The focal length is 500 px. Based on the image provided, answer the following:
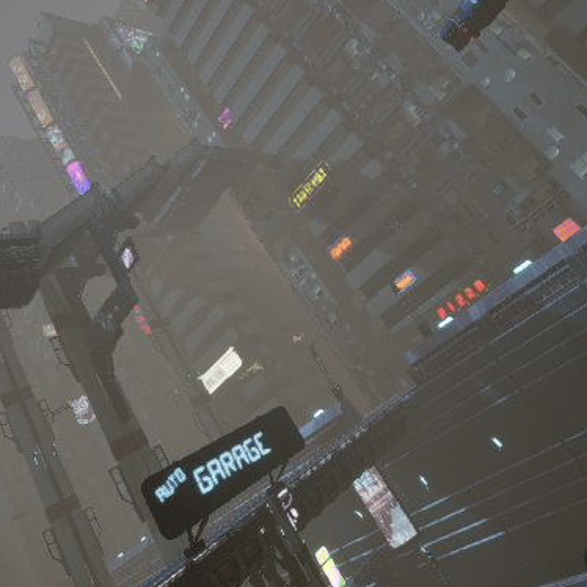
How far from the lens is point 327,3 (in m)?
44.9

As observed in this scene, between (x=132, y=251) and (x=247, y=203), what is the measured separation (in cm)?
2456

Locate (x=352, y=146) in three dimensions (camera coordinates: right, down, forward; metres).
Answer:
(5.00, -12.80, 42.43)

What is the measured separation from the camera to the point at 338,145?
43.6 meters

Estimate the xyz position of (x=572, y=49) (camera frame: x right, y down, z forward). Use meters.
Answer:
(21.38, -18.90, 37.67)

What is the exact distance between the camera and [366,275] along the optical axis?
43.8 meters

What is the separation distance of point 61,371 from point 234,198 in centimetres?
4094

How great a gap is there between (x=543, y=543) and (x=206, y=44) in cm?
5037

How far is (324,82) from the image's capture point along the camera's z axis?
145ft

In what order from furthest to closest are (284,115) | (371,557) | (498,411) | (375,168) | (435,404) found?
(284,115), (375,168), (371,557), (435,404), (498,411)

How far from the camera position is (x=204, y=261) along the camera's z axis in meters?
61.5

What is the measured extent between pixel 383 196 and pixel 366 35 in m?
15.1

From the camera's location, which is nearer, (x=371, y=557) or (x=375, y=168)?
(x=371, y=557)

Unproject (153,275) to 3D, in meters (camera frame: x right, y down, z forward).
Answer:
(-18.51, -2.62, 65.24)

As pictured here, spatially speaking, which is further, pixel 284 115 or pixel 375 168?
pixel 284 115

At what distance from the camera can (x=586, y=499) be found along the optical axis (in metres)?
27.7

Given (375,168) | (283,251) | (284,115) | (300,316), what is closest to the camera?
(375,168)

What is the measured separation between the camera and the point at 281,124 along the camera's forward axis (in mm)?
46735

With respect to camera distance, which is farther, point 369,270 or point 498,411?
point 369,270

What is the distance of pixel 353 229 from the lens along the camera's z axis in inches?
1721

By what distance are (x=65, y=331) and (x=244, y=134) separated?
26904 millimetres

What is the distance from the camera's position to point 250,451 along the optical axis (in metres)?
20.5

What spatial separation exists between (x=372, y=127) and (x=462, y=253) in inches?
511
